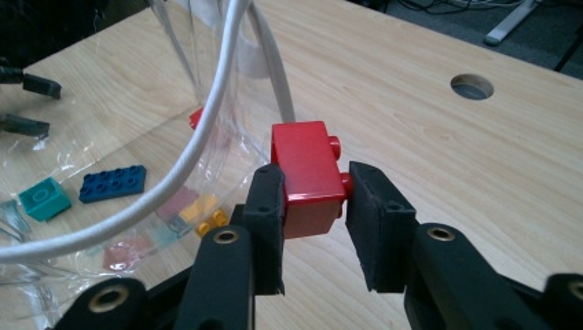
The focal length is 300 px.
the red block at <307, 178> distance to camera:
10 cm
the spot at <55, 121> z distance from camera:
39 cm
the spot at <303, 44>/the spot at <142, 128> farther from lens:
the spot at <303, 44>
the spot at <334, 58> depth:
42 cm
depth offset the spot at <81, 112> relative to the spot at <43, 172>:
6 cm
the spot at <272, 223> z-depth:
7 cm
